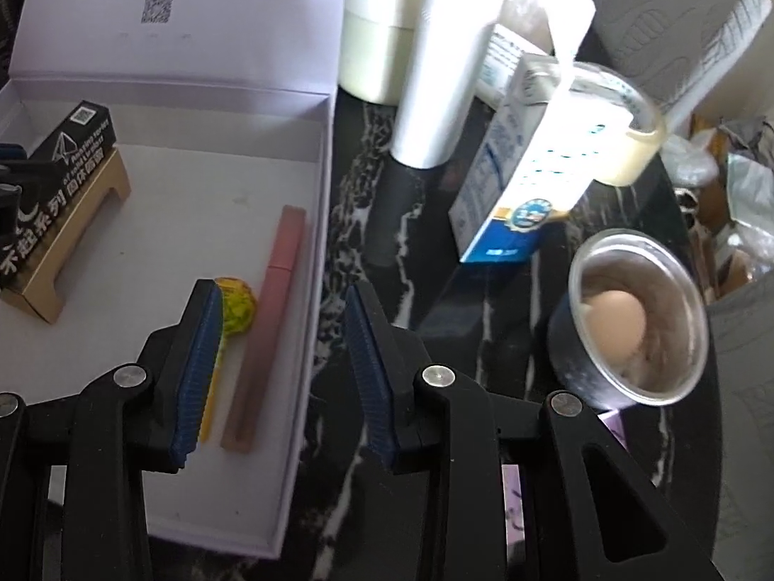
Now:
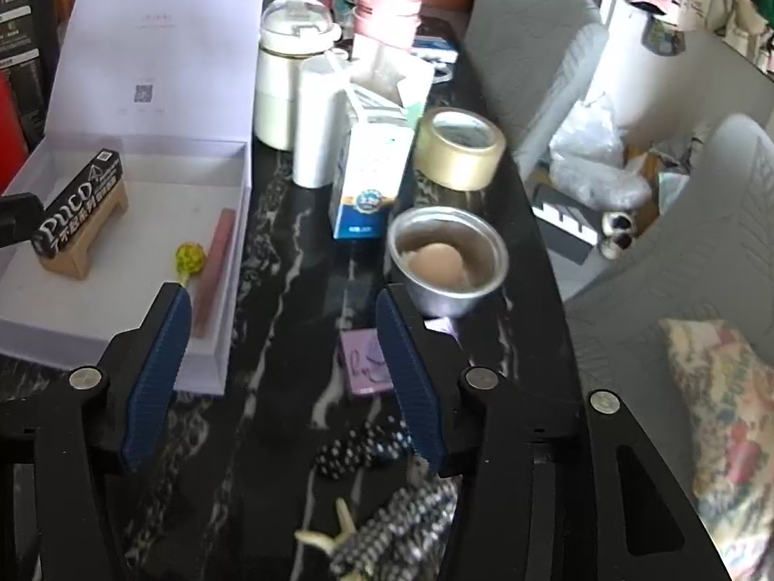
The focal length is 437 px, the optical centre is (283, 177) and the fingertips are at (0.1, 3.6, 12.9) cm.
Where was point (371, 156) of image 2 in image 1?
[561, 149]
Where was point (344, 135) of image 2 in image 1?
[485, 94]
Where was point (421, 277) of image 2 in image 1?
[598, 348]
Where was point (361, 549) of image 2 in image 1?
out of view
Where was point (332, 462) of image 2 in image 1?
out of view
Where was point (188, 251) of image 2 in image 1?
[226, 299]
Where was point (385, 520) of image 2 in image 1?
out of view
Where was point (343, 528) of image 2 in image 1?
out of view
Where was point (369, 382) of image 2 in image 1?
[512, 530]
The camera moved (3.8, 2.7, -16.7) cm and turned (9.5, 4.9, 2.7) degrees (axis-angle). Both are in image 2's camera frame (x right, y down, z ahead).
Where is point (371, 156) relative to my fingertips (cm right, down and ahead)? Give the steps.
Match in image 1: (561, 149)
Lens distortion: too large to triangulate
Estimated depth ≈ 34.2 cm
Right of the camera = (x − centre x) × depth ÷ focal length = (371 − 283) × 34.2 ÷ 437 = 6.9 cm
Down from the camera = (y − centre y) × depth ÷ focal length = (156 − 177) × 34.2 ÷ 437 = -1.6 cm
From the fingertips = (right, down, depth) − fingertips = (6.9, -1.6, 34.2) − (0.1, 3.6, 12.9) = (6.8, -5.2, 21.3) cm
Is that point where the fingertips would close? no
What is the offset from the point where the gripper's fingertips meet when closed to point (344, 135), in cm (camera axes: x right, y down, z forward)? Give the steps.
Match in image 1: (485, 94)
Lens distortion: too large to triangulate
Estimated depth ≈ 36.1 cm
Right of the camera = (x − centre x) × depth ÷ focal length = (344 − 283) × 36.1 ÷ 437 = 5.0 cm
Down from the camera = (y − centre y) × depth ÷ focal length = (135 − 177) × 36.1 ÷ 437 = -3.5 cm
From the fingertips = (right, down, depth) − fingertips = (5.0, -3.5, 36.1) − (0.1, 3.6, 12.9) = (4.9, -7.1, 23.2) cm
Is that point where the fingertips would close? no
